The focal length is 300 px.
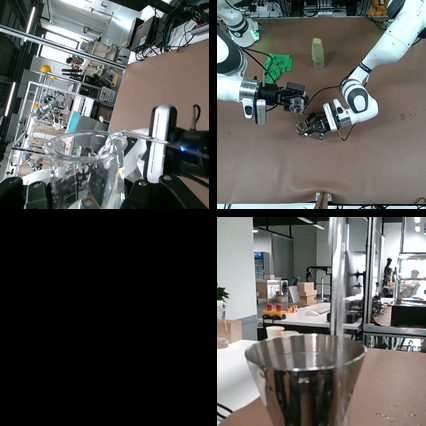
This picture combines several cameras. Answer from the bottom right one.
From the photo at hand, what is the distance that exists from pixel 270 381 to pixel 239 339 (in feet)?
4.429

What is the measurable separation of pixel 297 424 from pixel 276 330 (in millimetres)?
1139

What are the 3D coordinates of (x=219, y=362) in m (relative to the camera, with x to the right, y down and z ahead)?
(-0.357, 0.145, 1.056)

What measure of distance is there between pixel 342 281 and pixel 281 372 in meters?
0.054

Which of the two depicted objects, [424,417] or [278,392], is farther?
[424,417]

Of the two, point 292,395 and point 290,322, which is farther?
point 290,322

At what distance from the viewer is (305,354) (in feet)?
0.449

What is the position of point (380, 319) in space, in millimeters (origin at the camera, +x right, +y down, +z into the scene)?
(396, -8, 2023)

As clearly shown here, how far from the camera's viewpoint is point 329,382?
4.03 inches

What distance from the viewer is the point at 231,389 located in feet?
2.644

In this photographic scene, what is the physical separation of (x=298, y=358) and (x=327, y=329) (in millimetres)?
1714

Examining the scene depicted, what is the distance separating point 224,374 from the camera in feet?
3.057

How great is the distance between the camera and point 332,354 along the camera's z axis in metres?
0.135

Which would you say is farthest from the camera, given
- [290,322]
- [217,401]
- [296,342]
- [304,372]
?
[290,322]

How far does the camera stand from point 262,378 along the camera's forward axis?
10.5 centimetres

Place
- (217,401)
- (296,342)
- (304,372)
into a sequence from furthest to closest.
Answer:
1. (217,401)
2. (296,342)
3. (304,372)

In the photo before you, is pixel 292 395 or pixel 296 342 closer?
pixel 292 395

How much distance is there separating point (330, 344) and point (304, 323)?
5.862 feet

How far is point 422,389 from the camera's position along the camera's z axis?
801 mm

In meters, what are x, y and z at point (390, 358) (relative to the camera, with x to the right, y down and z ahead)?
(0.258, 0.137, 1.113)

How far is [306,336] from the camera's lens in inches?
5.54

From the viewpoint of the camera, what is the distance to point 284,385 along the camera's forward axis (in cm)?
10.2

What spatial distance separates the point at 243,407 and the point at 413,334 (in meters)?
1.287
